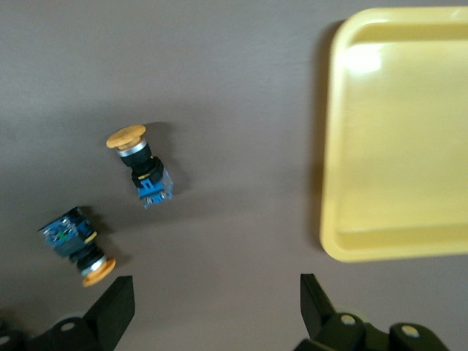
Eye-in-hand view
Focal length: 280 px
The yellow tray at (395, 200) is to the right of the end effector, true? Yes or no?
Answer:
Yes.
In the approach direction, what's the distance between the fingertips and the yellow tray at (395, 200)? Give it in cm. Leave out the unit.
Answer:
17.9
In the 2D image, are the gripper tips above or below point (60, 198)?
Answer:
Below.
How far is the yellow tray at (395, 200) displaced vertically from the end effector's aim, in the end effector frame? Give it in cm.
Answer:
up 1.0
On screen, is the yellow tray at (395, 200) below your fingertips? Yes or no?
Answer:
No.
